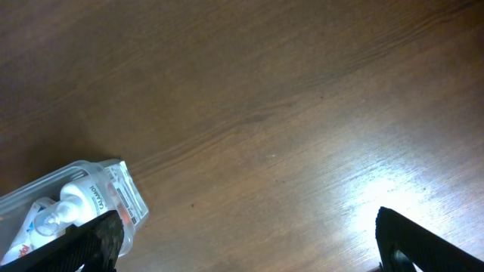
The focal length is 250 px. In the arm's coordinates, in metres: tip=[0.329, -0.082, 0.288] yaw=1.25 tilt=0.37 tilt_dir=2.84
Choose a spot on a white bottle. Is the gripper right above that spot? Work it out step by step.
White bottle: pixel (81, 206)
Going straight down, the gripper lands at: (242, 146)
Error right in the image ≈ -0.200 m
Error up in the image ≈ -0.067 m
Image right, in the arm's axes = (cos(yaw), sin(yaw)) = (cos(1.25), sin(1.25)) = (0.315, 0.949)
Image up, in the arm's axes = (-sin(yaw), cos(yaw)) = (-0.949, 0.315)
Move = error right × image right + error up × image up = -0.200 × (0.315, 0.949) + (-0.067) × (-0.949, 0.315) = (0.001, -0.211) m
Target = tip + move = (0.329, -0.082) + (0.001, -0.211) = (0.330, -0.293) m
Length of the move = √(0.001² + (-0.211)²) = 0.211 m
Lined up (within 0.02 m)? 0.211 ≥ 0.02, so no
